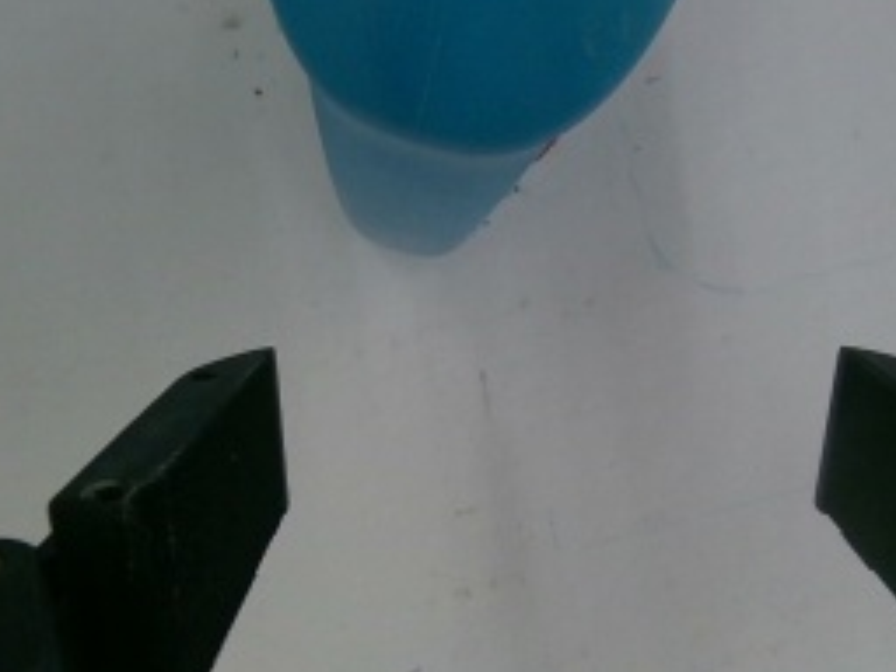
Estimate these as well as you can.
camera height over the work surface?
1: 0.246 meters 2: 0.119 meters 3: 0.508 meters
1
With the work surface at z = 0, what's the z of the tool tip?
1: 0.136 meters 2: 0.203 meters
1
